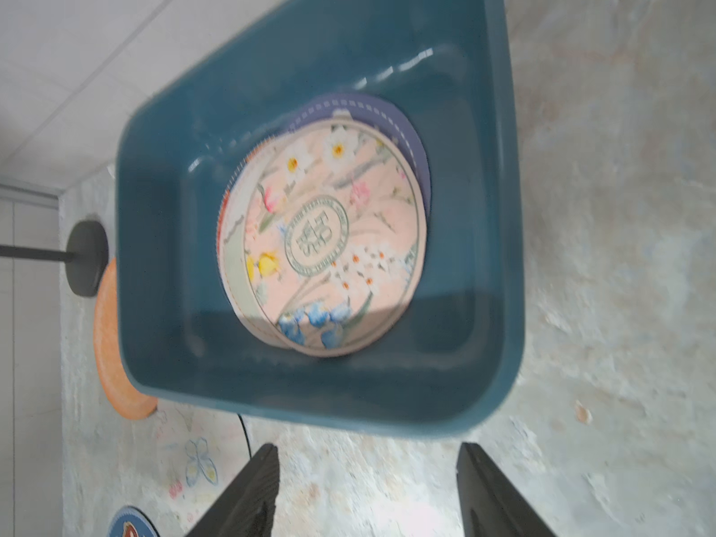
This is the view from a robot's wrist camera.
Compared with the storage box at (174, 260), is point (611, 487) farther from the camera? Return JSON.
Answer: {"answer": false}
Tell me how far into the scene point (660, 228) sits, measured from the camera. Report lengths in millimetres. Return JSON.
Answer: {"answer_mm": 159}
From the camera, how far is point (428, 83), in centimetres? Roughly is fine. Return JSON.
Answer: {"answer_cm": 22}
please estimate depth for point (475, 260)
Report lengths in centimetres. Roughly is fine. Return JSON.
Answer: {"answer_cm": 20}
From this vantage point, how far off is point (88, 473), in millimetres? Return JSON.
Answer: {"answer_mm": 492}
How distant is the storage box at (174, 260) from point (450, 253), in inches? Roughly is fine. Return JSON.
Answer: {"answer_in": 12}
